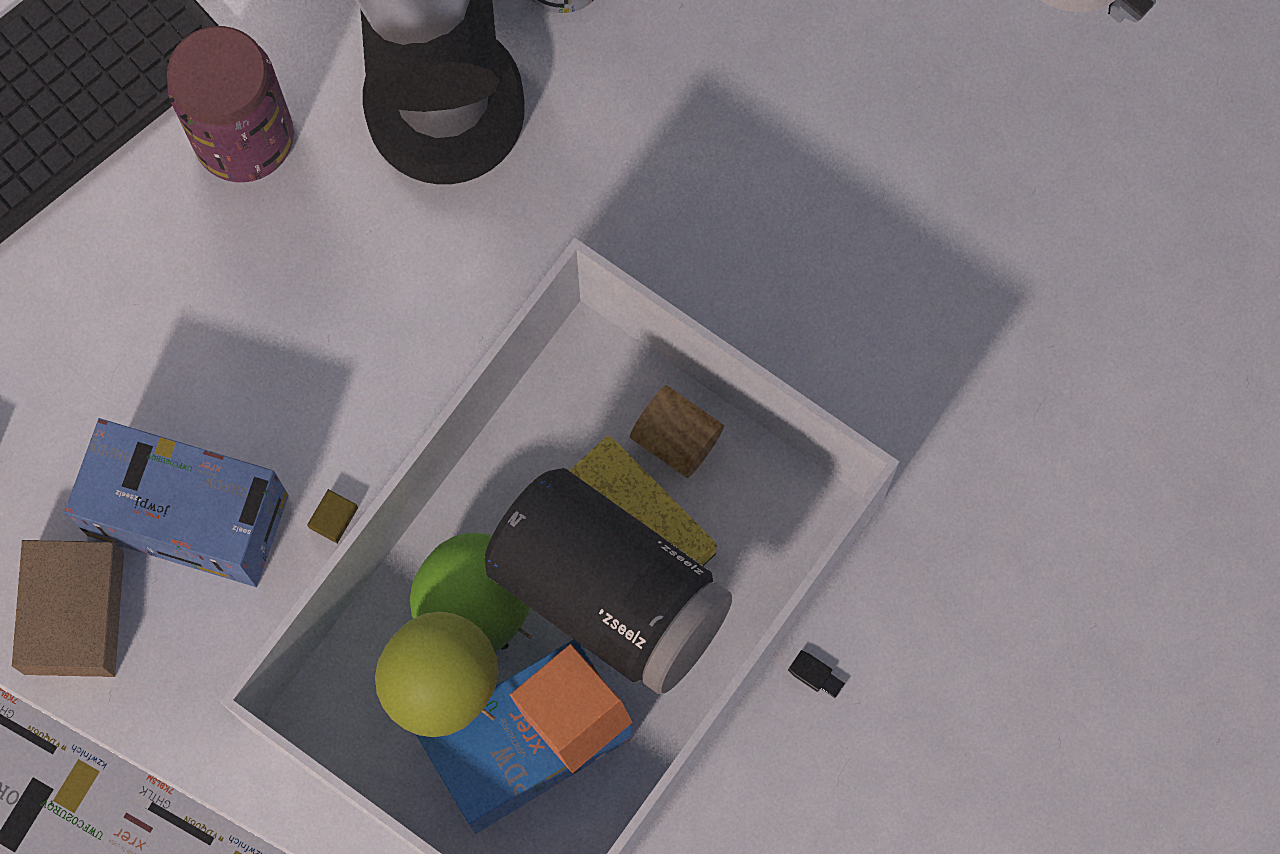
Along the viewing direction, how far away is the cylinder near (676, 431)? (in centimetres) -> 179cm
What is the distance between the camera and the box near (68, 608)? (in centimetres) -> 177cm
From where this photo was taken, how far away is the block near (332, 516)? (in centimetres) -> 181cm
